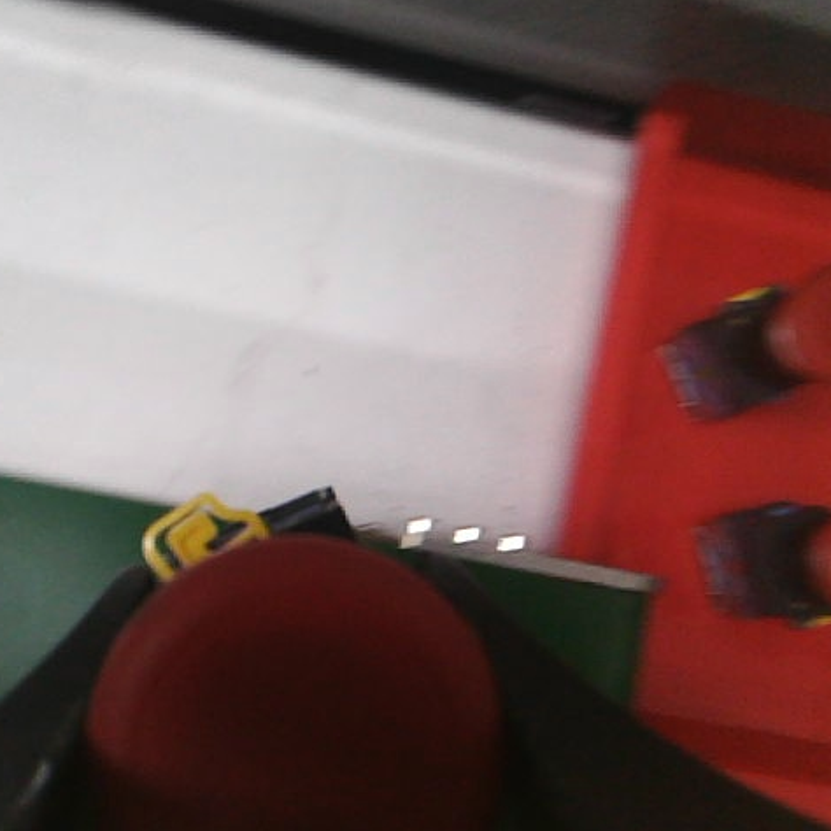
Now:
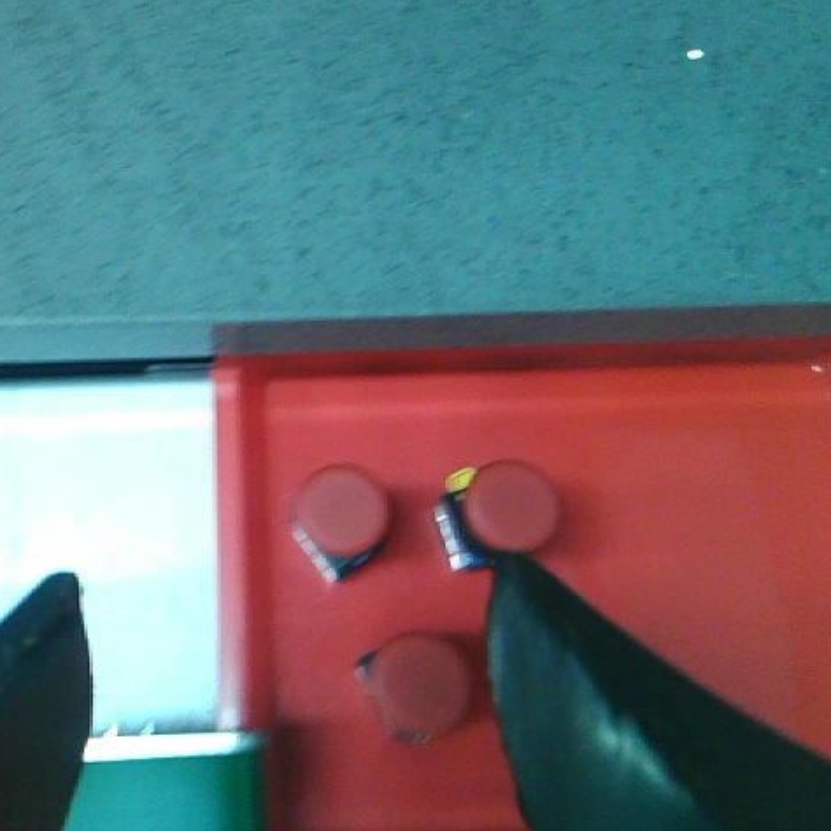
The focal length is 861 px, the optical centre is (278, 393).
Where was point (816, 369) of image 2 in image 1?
out of view
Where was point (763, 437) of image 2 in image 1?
out of view
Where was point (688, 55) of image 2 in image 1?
out of view
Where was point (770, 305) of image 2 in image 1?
out of view
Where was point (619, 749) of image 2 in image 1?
on the gripper
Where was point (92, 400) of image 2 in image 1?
[442, 120]
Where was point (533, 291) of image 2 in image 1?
out of view
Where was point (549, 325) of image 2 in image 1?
out of view
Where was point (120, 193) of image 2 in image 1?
out of view
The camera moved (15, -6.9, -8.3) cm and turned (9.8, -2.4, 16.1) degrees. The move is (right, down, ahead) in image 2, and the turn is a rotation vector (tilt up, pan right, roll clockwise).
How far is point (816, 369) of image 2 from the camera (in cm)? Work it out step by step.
Match in image 1: out of view, so can't triangulate
Depth by eye ≈ 43.3 cm
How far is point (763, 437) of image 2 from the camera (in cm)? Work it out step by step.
Match in image 1: out of view, so can't triangulate
Depth by eye ≈ 42.4 cm
